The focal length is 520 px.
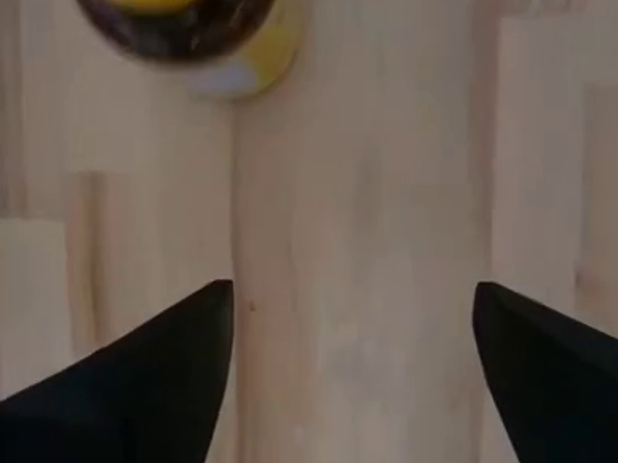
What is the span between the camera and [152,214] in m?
0.28

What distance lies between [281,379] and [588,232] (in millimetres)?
184

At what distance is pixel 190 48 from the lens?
16.5 centimetres

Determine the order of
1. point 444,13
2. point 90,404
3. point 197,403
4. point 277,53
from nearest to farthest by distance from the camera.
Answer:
point 90,404
point 197,403
point 277,53
point 444,13

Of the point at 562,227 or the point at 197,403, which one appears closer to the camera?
the point at 197,403

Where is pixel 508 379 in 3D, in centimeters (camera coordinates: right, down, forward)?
(3.6, 2.7, 9.4)

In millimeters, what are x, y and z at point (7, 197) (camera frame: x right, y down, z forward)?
(-166, -19, 285)

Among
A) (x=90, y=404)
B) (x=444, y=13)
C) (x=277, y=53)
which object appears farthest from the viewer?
(x=444, y=13)

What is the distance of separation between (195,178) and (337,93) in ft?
0.29

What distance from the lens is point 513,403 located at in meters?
0.09

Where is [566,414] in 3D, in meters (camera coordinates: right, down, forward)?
(0.038, 0.027, 0.077)

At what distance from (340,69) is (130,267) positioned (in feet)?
0.51

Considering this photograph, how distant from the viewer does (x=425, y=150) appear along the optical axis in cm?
27.1

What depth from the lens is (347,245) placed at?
0.28m

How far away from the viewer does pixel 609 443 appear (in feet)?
0.22

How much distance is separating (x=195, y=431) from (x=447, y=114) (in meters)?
0.23

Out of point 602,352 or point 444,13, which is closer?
point 602,352

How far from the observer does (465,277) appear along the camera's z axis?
10.95 inches

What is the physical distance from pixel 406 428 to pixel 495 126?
0.17m

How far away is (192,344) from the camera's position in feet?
0.26

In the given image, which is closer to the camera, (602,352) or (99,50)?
(602,352)

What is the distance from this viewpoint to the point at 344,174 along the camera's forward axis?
274 millimetres

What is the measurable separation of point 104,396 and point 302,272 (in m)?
0.22
